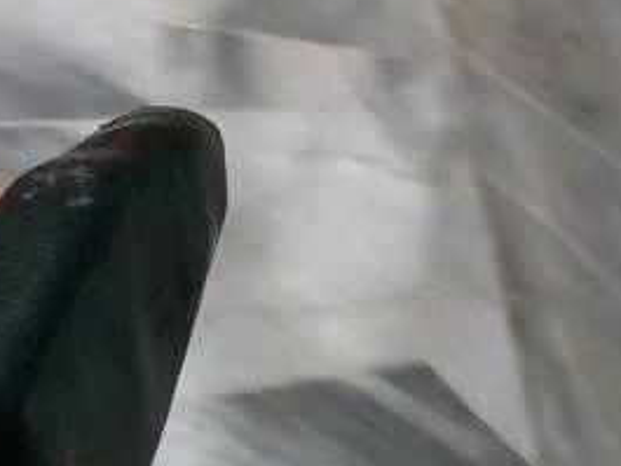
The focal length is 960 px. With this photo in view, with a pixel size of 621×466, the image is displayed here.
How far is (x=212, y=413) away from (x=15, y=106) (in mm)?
384

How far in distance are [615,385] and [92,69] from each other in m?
0.66

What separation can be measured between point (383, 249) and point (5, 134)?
0.40 meters

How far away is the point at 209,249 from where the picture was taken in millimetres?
101

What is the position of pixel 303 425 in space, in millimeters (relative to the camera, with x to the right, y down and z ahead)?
(-4, 177, 930)

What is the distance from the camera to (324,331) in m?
0.97

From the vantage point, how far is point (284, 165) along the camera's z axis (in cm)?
106.4

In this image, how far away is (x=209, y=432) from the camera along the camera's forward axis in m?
0.92

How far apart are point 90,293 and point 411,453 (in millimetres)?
892

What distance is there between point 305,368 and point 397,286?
131mm

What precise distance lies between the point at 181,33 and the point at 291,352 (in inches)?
16.17

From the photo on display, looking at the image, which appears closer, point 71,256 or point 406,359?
point 71,256

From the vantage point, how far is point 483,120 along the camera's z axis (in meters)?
1.15

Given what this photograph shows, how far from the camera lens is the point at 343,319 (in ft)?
3.23

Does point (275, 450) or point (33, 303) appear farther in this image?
point (275, 450)

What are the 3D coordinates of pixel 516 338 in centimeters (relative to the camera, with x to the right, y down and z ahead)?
(21.5, 11.1, 100.1)

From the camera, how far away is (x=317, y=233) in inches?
40.46

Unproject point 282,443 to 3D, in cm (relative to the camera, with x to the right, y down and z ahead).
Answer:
(-2.3, 19.1, 92.0)

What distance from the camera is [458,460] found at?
3.058ft

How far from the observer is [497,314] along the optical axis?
1.01 meters

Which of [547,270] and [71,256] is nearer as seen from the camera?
[71,256]
